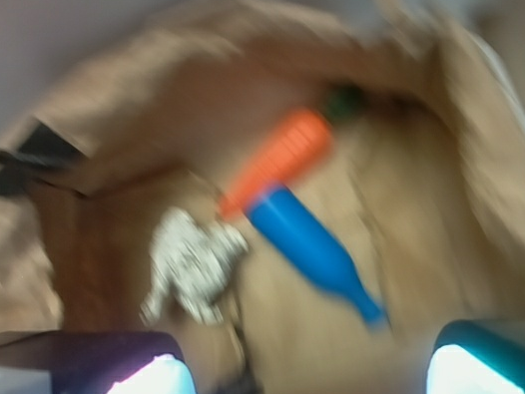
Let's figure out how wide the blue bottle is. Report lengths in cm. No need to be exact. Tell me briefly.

3 centimeters wide.

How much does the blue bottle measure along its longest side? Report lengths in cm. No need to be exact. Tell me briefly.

12 centimeters, roughly.

